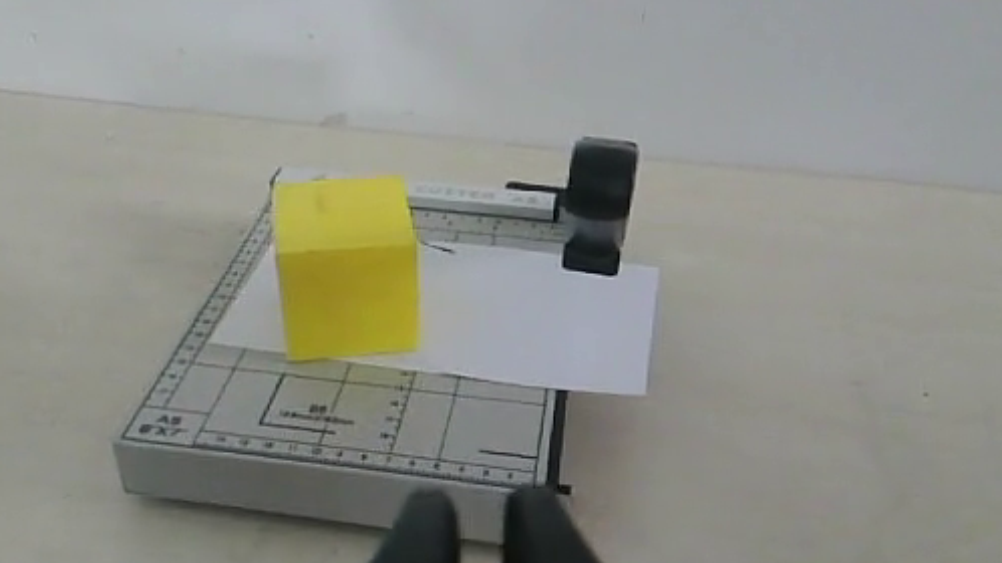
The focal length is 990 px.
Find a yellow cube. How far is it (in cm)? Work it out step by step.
Pixel: (343, 230)
Edge pixels: (343, 180), (348, 355)
Size in pixels = √((348 − 343)² + (355 − 180)²) = 175 px
Physical size ≈ 8.1 cm
Distance = focal length × physical size / size in pixels = 990 × 8.1 / 175 = 45.8 cm
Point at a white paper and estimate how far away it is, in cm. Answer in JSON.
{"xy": [510, 316], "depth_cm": 47.8}
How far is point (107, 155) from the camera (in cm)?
67.5
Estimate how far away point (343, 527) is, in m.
0.421
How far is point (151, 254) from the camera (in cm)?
58.2
